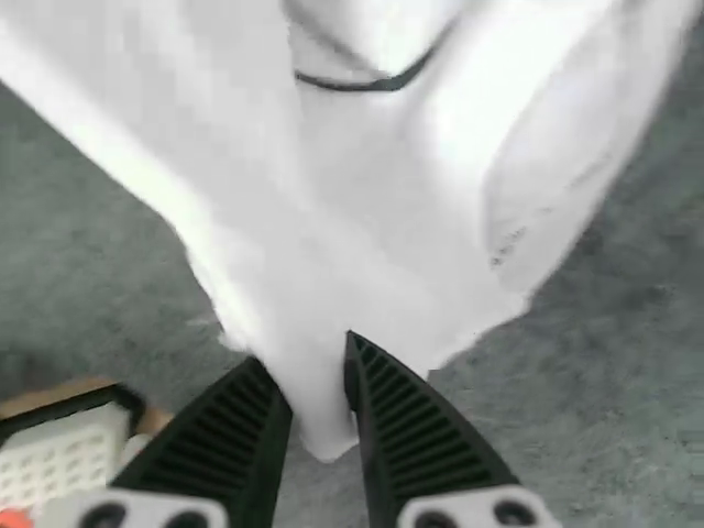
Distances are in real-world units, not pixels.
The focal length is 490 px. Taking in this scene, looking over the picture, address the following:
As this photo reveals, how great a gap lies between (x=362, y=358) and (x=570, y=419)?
0.494ft

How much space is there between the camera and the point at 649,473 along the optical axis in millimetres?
241

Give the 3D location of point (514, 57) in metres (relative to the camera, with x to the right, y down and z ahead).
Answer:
(0.051, -0.070, 0.168)

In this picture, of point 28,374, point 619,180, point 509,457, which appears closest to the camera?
point 619,180

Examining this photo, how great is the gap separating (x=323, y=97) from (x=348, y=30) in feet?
0.074

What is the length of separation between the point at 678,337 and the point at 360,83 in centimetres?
17.0

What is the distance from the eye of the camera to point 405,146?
168mm

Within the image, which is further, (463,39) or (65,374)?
(65,374)

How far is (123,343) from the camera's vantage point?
204 mm

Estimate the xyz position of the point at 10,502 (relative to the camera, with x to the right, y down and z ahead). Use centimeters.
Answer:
(-15.4, 10.4, 21.4)

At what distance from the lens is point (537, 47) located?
16.8cm

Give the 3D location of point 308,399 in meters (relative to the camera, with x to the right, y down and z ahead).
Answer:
(-0.013, 0.032, 0.118)

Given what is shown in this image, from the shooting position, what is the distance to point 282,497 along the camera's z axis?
0.778 ft

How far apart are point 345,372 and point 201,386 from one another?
11.3 cm

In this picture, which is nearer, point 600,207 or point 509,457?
point 600,207

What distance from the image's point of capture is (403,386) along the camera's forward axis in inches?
4.26

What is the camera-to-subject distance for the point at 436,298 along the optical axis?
0.594 feet

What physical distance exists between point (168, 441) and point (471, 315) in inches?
5.09

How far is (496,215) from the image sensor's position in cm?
18.5

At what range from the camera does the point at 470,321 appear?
19.3 centimetres

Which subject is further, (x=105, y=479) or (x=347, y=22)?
(x=105, y=479)

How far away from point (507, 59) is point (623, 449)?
7.29 inches

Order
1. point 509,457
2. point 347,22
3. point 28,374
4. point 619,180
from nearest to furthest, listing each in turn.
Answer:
point 347,22 → point 619,180 → point 28,374 → point 509,457
